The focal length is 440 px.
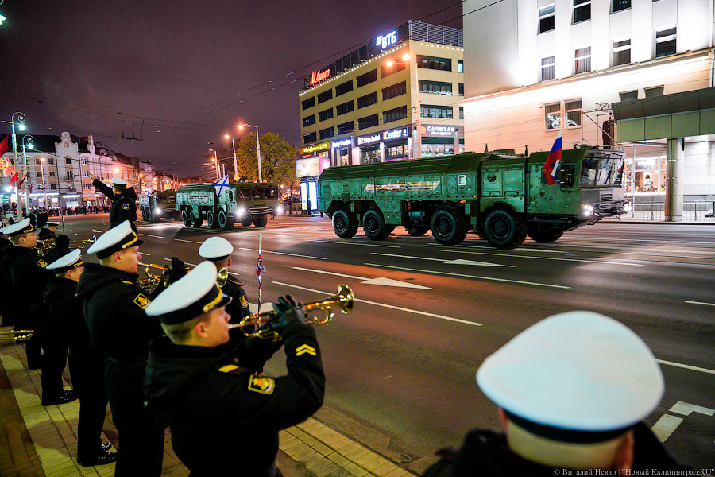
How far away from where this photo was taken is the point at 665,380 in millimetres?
5031

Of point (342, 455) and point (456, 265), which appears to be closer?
point (342, 455)

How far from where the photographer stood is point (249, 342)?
2.51 m

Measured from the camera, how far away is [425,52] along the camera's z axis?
52500mm

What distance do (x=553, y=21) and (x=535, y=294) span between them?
27.7m

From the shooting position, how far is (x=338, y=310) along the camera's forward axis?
28.6 ft

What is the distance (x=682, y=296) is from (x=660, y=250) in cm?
638

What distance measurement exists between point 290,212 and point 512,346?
45.7m

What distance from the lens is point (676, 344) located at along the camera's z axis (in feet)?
19.7

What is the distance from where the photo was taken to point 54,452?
12.6 ft

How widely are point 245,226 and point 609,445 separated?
30.3 meters

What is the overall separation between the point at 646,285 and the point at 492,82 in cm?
2686

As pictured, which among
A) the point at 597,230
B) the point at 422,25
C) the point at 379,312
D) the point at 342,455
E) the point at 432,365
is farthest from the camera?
the point at 422,25

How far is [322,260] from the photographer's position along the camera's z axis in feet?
46.5

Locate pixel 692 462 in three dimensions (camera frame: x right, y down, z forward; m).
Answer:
(2.76, 1.84, 3.59)

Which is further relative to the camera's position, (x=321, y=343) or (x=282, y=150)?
(x=282, y=150)

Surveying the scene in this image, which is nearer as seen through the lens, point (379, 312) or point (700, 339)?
point (700, 339)

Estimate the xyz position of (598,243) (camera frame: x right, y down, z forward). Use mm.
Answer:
(8572, 184, 15484)

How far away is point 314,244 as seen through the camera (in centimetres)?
1841

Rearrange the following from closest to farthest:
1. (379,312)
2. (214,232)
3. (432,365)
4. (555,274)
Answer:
(432,365)
(379,312)
(555,274)
(214,232)

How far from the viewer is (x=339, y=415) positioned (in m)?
4.50

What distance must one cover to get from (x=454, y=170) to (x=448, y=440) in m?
13.3

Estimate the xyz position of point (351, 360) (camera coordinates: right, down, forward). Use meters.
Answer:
(-0.08, 1.70, 6.07)
